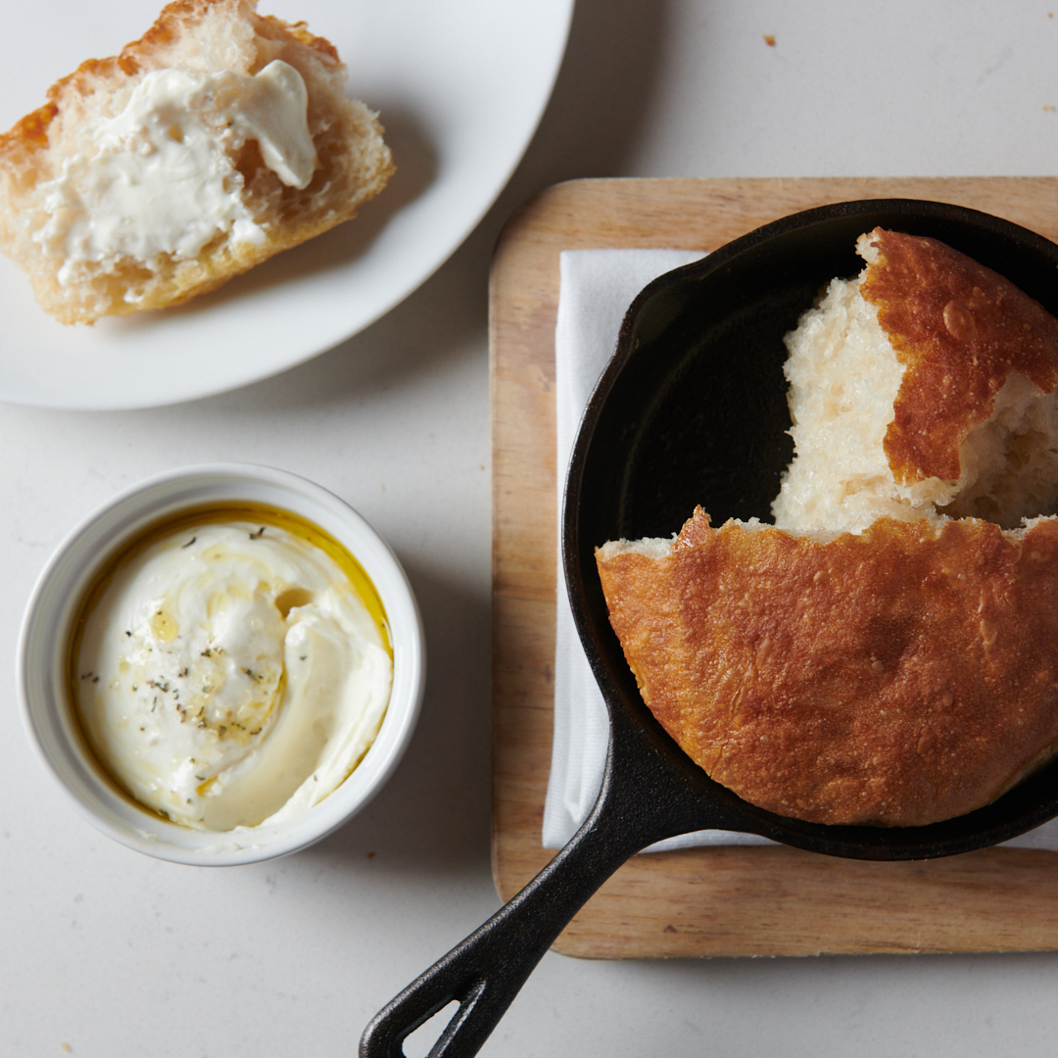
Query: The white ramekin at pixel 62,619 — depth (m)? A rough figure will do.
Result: 0.32 m
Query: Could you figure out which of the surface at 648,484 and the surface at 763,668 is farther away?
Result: The surface at 648,484
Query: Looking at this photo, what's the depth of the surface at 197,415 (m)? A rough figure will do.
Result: 0.36 m
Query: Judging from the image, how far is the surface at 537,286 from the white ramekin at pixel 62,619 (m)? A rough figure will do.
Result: 0.13 m
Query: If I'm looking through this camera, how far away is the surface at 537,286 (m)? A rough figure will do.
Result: 0.35 m
